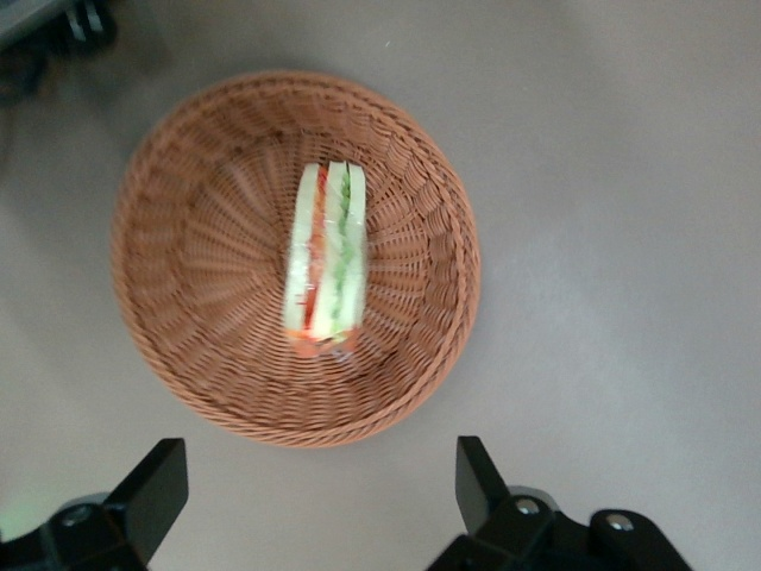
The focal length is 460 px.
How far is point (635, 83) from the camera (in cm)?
35.3
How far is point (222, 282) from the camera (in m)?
0.41
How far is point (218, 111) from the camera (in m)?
0.34
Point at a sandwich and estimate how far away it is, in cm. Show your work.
Position in the image: (325, 259)
Endpoints: (288, 252), (366, 258)
Size in the image = √((366 - 288)² + (258 - 252)²) = 78 px
Actual size ≈ 5.2 cm
Distance = focal length × actual size / size in the image = 460 × 5.2 / 78 = 30.7 cm
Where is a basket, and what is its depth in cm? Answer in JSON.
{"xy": [244, 262], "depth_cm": 40.0}
